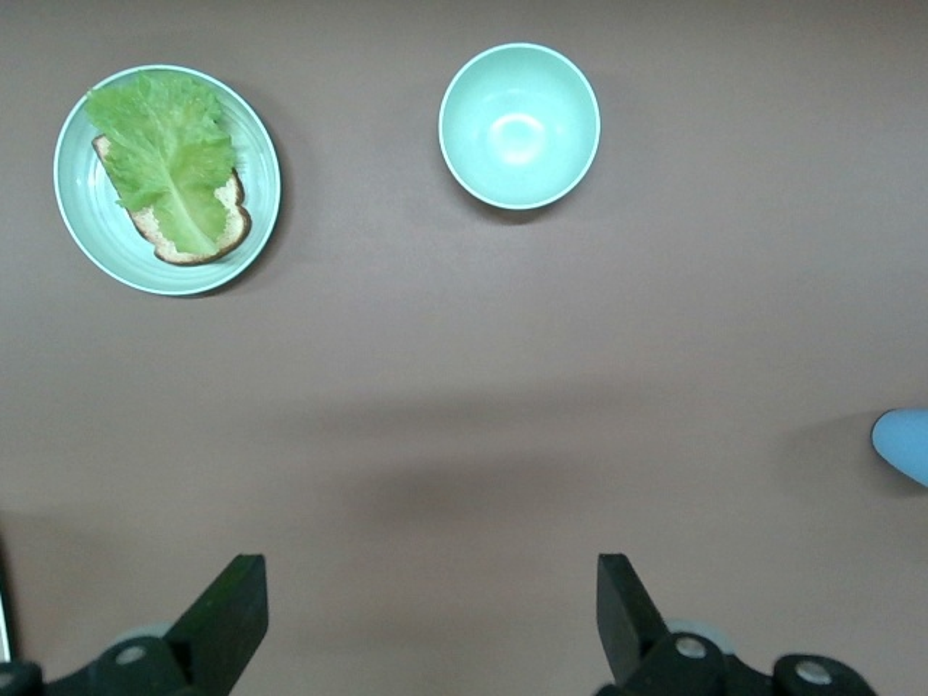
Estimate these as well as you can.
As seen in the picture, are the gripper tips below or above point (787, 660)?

Above.

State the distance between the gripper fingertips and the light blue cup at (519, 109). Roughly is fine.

45cm.

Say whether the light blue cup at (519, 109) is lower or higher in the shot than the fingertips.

Higher.

